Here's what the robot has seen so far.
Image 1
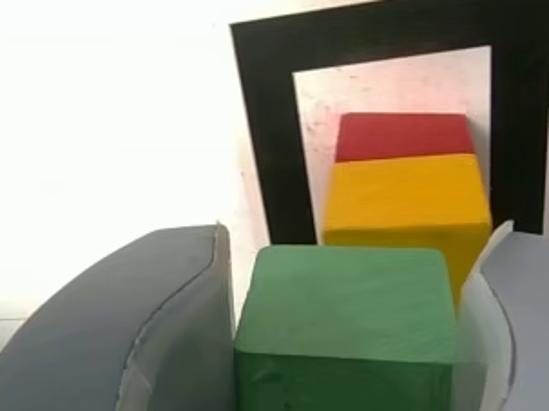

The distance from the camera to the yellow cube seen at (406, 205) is 180 millimeters.
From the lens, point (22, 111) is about 257 millimeters away.
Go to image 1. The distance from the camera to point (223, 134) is 252 millimeters.
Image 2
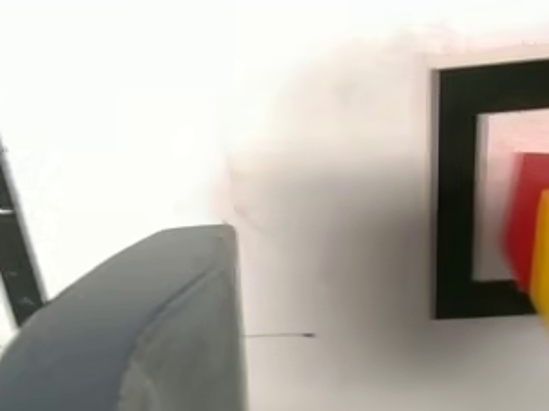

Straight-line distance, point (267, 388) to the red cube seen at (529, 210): 142 millimeters.
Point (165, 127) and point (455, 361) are 162 millimeters apart.
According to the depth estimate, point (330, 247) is 296 millimeters from the camera.
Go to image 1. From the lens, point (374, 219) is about 176 millimeters away.
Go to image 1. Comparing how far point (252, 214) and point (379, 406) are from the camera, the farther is point (252, 214).
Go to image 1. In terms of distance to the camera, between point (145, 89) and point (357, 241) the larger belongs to point (145, 89).
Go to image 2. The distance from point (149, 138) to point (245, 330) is 95 millimeters.
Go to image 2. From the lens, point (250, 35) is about 266 millimeters away.
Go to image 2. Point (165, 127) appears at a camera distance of 281 millimeters.
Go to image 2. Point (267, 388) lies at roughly 326 millimeters from the camera.
